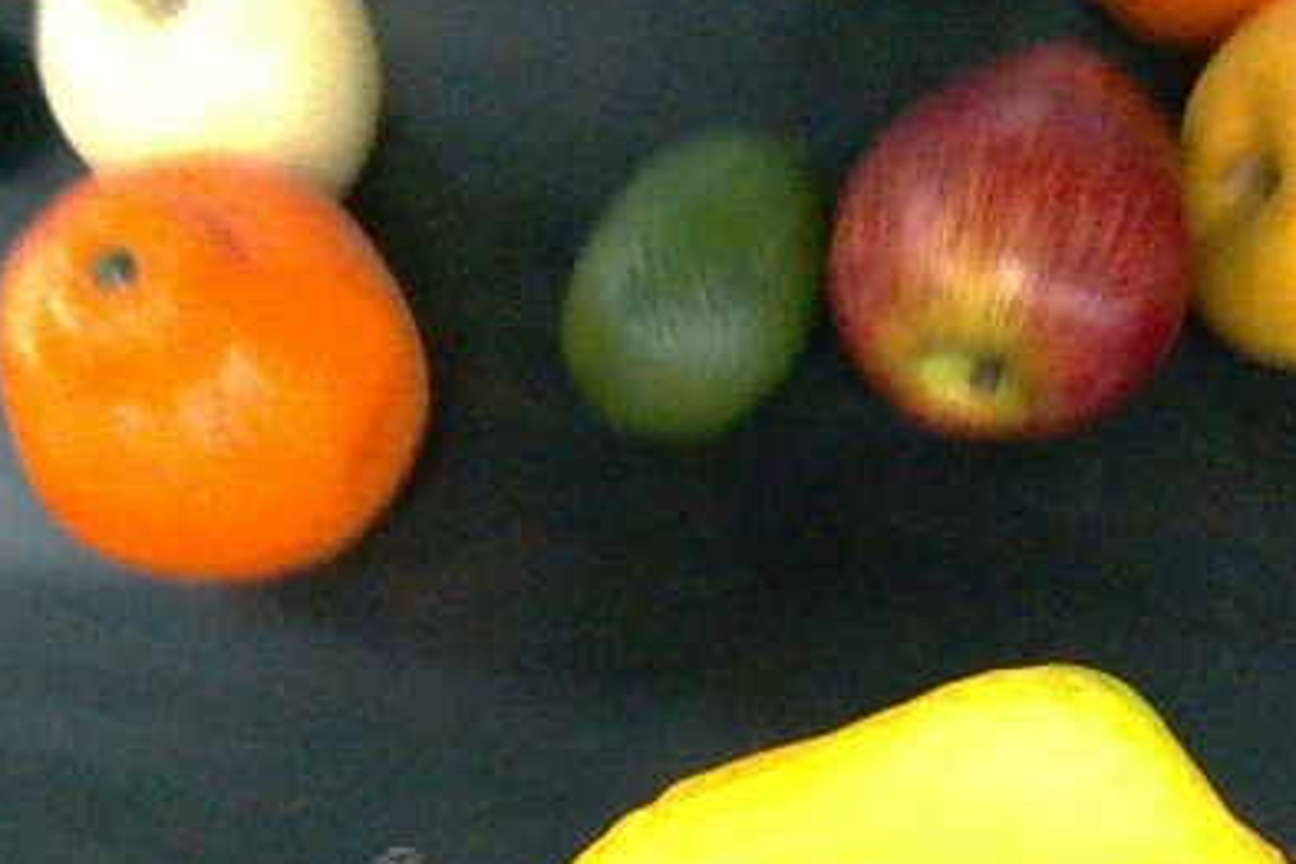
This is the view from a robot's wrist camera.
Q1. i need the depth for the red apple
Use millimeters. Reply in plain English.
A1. It's 281 mm away.

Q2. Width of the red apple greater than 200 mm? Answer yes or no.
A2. No.

